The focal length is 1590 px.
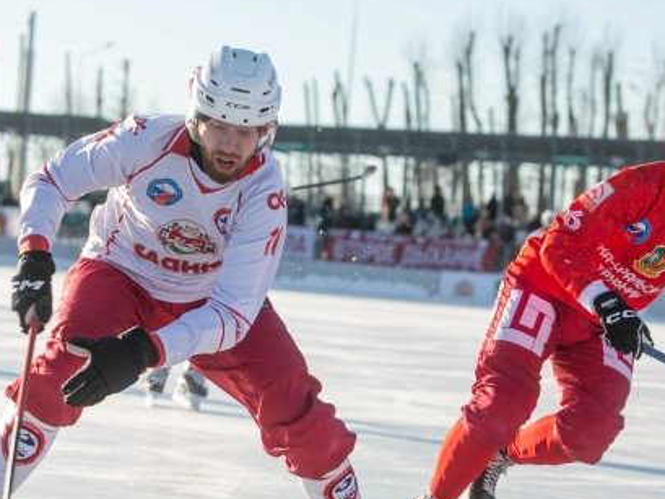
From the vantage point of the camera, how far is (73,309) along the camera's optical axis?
4322mm

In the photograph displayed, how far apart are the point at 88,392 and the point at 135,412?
4153 mm

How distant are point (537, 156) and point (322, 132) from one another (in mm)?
4168

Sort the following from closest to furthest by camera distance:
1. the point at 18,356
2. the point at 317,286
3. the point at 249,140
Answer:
the point at 249,140, the point at 18,356, the point at 317,286

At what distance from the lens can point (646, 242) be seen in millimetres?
5261

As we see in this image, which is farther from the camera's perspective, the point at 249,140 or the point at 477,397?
the point at 477,397

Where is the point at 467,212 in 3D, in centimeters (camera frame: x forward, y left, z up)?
(2731, -230, 64)

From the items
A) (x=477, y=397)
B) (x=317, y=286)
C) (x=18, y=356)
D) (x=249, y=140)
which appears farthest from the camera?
(x=317, y=286)

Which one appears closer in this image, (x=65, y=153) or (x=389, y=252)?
(x=65, y=153)

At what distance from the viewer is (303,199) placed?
97.9ft

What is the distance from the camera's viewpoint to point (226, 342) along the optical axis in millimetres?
4111

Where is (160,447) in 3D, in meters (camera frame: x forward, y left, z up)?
(6.71, 0.73, -0.84)

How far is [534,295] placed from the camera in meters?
5.28

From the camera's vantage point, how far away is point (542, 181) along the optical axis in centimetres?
3648

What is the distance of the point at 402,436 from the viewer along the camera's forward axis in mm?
7574

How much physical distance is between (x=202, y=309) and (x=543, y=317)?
1.52 meters

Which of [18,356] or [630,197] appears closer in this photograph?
[630,197]

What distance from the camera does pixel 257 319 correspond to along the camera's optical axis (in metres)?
4.48

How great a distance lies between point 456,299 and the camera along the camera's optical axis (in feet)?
80.2

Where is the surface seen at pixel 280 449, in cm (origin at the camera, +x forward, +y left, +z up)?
(437, 14, -55)

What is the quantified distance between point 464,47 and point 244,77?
147ft

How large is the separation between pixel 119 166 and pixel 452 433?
1.45 m

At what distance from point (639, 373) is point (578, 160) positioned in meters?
18.8
